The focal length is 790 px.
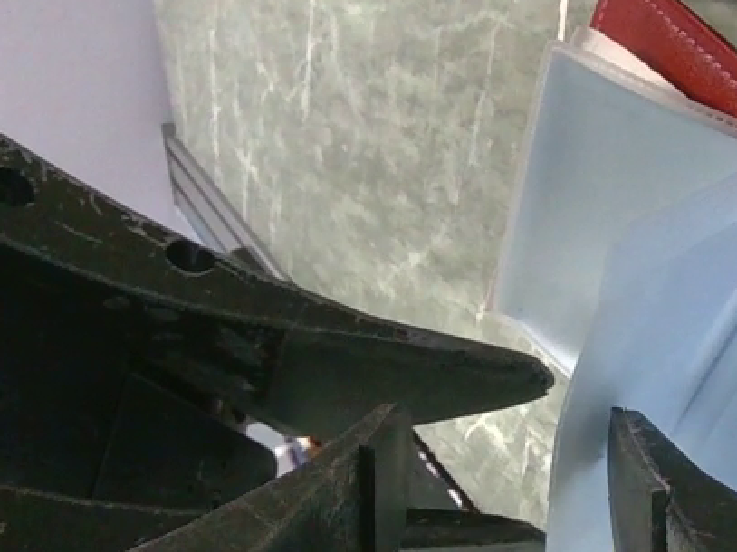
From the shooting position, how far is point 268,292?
16.9 cm

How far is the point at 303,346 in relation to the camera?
0.17 meters

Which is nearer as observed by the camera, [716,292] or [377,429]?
[377,429]

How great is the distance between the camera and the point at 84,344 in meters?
0.18

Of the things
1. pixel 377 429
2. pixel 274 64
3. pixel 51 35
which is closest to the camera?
pixel 377 429

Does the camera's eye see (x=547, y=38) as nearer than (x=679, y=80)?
No

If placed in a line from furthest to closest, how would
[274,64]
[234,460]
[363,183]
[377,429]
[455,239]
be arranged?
[274,64] > [363,183] > [455,239] > [234,460] > [377,429]

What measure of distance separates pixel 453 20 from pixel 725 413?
5.99 inches

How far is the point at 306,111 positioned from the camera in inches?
15.71

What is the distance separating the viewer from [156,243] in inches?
6.65

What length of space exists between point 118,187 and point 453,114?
1.720ft

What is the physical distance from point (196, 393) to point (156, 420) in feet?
0.03

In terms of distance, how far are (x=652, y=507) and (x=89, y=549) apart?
9.4 centimetres

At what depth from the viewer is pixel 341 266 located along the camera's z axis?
41.1 centimetres

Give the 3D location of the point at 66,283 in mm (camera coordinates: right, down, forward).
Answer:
(-55, 2, 162)

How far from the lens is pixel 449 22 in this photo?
0.840 feet

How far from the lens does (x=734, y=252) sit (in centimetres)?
14.5

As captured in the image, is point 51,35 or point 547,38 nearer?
point 547,38

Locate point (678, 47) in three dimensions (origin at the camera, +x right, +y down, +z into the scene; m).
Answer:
(0.067, -0.050, 0.165)

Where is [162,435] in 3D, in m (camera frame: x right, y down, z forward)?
(-0.044, 0.036, 0.185)

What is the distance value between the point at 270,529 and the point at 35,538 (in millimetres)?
63

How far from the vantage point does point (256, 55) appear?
44.9 centimetres
